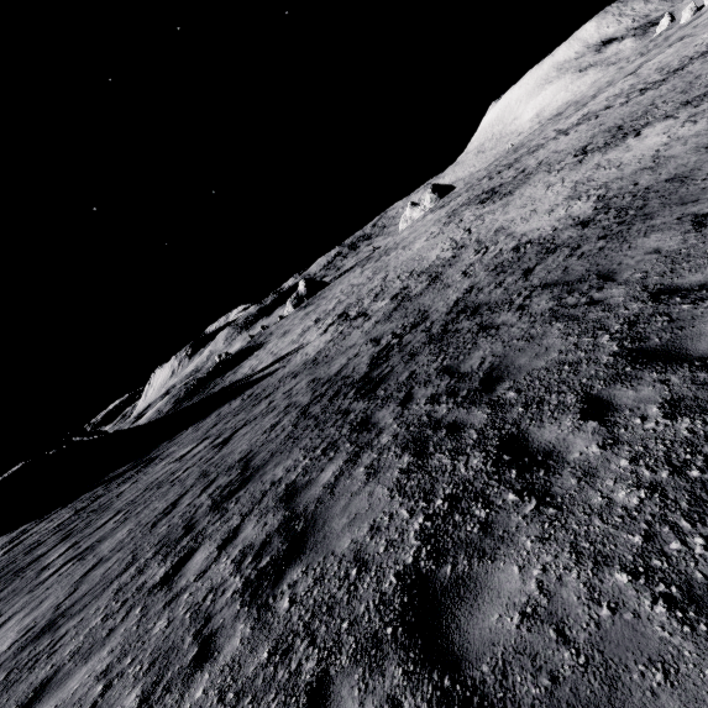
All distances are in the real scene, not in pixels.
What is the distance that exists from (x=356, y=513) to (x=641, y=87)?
5436 cm

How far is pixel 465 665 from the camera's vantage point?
265cm

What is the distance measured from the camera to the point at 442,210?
70.1 metres

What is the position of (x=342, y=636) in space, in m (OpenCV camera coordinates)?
(-0.09, 2.52, 3.45)

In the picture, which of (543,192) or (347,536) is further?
(543,192)

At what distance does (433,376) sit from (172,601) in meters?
6.17

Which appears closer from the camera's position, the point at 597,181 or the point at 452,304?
the point at 452,304

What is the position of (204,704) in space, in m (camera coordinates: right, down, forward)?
(-1.37, 3.23, 3.59)

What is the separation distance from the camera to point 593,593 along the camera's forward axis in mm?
2622

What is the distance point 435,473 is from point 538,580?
7.09 feet

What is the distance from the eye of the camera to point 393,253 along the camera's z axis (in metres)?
57.8

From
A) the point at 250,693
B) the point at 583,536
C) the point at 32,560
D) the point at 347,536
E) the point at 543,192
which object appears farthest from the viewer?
the point at 543,192

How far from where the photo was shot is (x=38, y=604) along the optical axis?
8.73 m

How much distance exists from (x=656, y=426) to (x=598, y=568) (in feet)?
5.69

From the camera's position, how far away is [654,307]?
239 inches

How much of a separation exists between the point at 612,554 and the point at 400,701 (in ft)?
6.01

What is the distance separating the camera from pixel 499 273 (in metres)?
15.1

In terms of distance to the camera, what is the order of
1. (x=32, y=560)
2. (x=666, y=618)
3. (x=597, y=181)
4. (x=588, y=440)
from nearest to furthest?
(x=666, y=618), (x=588, y=440), (x=32, y=560), (x=597, y=181)

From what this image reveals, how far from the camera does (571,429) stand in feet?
14.4

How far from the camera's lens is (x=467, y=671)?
8.55 ft

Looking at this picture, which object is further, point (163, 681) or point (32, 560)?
point (32, 560)

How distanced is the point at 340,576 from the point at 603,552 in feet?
8.51

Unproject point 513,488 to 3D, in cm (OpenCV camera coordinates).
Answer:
(166, 140, 402)
